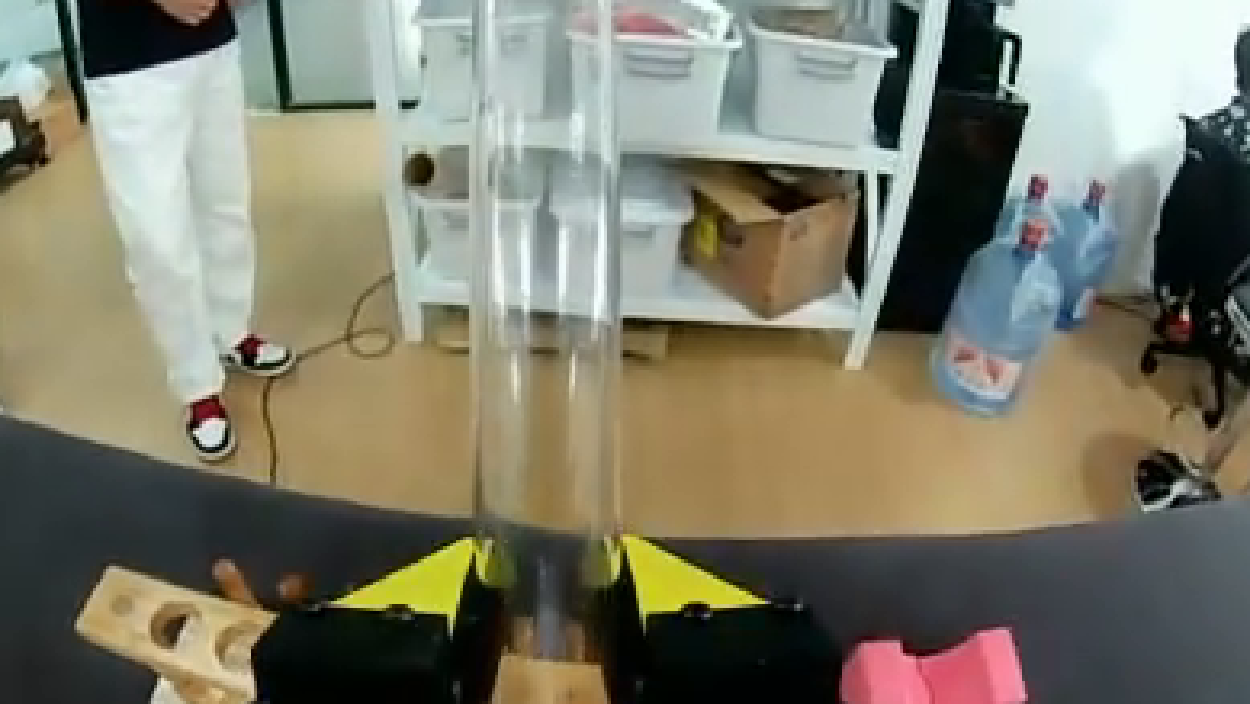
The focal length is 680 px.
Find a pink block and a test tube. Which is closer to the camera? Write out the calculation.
Pink block: at (978, 676), depth ~ 22.8 cm
Test tube: at (541, 287), depth ~ 9.5 cm
Depths: 9.5 < 22.8
Closer: test tube
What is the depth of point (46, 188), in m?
2.637
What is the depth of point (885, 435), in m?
1.440
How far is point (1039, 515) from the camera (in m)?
1.199
